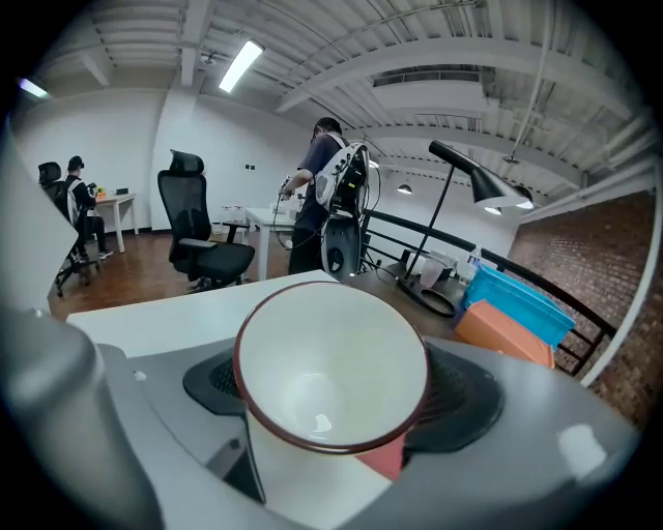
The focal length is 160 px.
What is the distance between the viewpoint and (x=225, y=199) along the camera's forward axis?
2.757 meters

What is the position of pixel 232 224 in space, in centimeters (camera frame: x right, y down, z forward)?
(-84.3, -32.0, 116.0)

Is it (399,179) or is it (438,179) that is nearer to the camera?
(438,179)

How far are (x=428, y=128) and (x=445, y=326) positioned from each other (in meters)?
3.863

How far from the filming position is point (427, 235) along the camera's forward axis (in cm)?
44.9

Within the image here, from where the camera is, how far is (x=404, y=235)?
4.235 metres

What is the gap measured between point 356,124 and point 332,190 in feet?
13.109

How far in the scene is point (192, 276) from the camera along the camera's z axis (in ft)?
2.496

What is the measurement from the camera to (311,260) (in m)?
1.039

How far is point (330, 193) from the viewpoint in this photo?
0.784 meters

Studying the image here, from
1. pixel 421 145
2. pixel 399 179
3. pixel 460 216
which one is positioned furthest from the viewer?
pixel 399 179

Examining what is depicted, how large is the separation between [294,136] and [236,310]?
4531 mm

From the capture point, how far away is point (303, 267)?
1.063m

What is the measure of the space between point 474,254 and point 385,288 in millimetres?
626

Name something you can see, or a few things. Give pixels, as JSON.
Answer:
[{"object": "red mat", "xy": [382, 459]}]

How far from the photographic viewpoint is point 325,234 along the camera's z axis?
2.939 ft

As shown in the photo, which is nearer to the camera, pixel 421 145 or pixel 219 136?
pixel 219 136

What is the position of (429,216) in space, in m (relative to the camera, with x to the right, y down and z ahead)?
(3.255, -1.549, 4.741)
